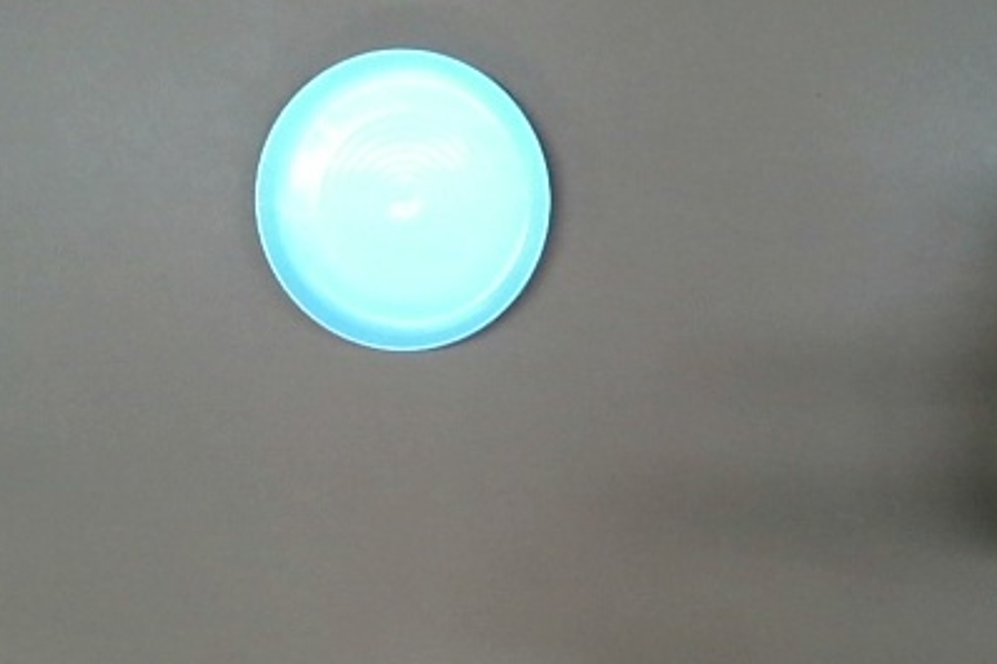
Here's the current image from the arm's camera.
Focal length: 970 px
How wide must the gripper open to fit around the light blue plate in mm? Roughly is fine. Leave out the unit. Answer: 184
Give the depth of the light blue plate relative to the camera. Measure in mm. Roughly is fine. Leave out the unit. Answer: 611
